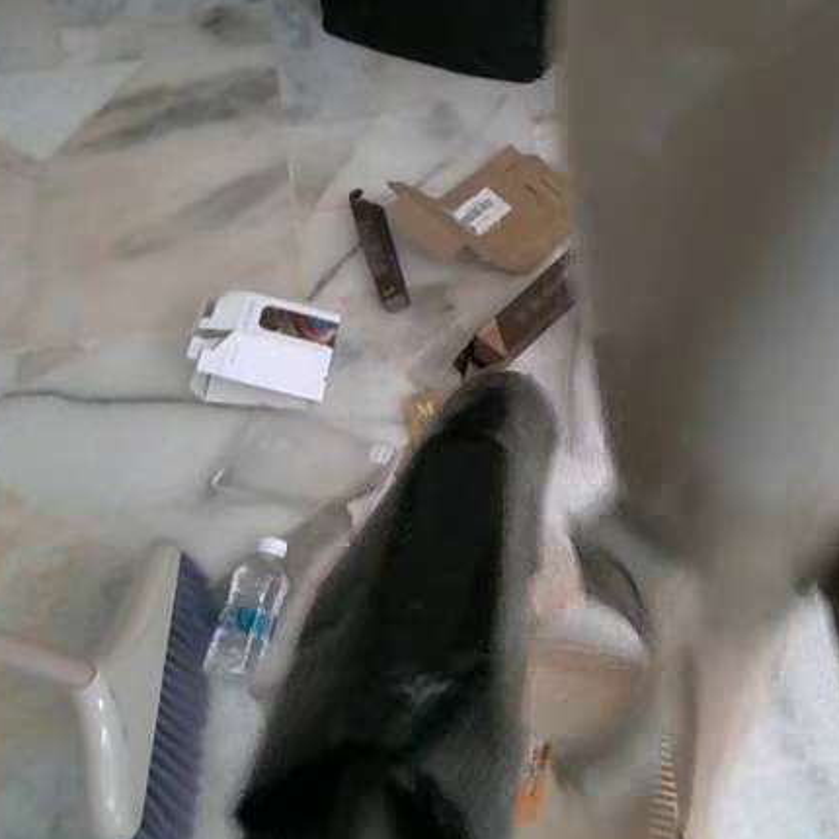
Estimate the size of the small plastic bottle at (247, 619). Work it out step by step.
Real size ≈ 12.6 cm
Endpoints: (228, 678), (274, 540)
Size in pixels = √((274 − 228)² + (678 − 540)²) = 145 px
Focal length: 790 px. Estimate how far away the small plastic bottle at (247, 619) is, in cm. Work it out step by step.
Distance from the camera = focal length × real size / size in pixels = 790 × 12.6 / 145 = 68.6 cm
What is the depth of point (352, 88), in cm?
106.0
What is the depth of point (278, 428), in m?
0.816
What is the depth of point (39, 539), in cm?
76.4
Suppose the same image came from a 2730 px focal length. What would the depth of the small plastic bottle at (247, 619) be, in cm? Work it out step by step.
Distance from the camera = focal length × real size / size in pixels = 2730 × 12.6 / 145 = 237.2 cm
